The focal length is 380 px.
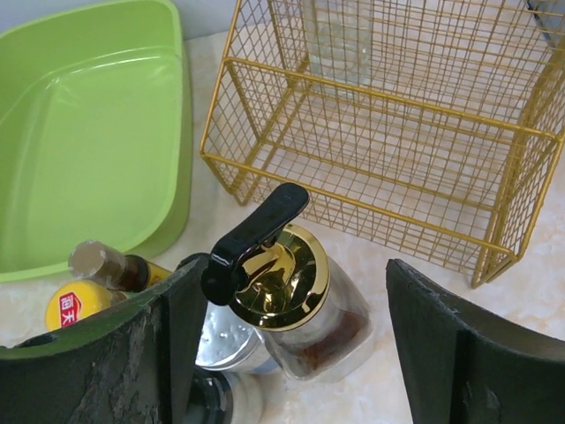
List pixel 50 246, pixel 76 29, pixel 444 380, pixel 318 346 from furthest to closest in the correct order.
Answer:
pixel 76 29, pixel 50 246, pixel 318 346, pixel 444 380

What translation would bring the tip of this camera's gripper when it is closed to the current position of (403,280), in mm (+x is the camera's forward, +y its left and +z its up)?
(-27, -34, -1)

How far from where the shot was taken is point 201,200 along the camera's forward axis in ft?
1.474

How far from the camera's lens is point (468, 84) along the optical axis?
0.440m

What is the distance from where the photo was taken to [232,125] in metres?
0.485

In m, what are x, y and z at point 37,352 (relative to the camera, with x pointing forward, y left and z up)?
(0.063, 0.039, -0.023)

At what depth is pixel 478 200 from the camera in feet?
1.243

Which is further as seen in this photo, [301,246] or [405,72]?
[405,72]

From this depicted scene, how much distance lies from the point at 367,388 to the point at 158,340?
28.7cm

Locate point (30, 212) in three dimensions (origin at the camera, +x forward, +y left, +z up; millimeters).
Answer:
(490, 311, -1)

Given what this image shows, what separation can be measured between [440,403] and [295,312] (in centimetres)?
4.7

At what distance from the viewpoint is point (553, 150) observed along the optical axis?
0.772 ft

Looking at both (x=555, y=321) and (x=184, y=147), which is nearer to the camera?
(x=555, y=321)

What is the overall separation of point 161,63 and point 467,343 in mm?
568

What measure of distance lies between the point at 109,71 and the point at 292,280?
21.94 inches

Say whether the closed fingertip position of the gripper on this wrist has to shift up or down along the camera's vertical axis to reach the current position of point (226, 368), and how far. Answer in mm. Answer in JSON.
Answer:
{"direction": "down", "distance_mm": 73}

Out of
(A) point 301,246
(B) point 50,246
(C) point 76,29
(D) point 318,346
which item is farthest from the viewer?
(C) point 76,29

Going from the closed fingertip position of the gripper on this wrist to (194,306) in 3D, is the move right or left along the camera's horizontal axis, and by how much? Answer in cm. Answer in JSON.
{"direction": "left", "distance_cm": 3.5}

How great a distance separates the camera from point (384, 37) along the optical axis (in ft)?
1.614

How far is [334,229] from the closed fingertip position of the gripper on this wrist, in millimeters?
257

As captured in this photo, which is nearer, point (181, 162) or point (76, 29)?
point (181, 162)

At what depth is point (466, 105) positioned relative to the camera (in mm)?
428

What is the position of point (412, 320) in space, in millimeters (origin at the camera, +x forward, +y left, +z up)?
(112, -39, -33)

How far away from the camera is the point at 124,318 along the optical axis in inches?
3.51

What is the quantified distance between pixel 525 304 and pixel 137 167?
453 millimetres

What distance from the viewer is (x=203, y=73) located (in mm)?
533

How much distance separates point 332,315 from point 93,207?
0.405 m
